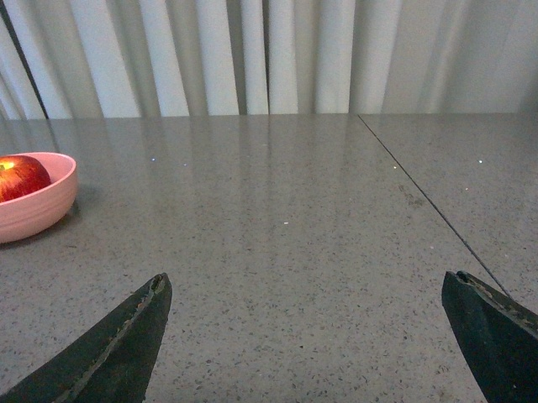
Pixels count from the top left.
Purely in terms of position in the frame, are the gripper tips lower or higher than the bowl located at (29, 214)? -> Lower.
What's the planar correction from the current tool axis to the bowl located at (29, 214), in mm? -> Left: 222 millimetres, down: 84 millimetres.
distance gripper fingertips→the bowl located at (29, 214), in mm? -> Roughly 294 millimetres.
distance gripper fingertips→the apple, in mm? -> Roughly 337 millimetres.
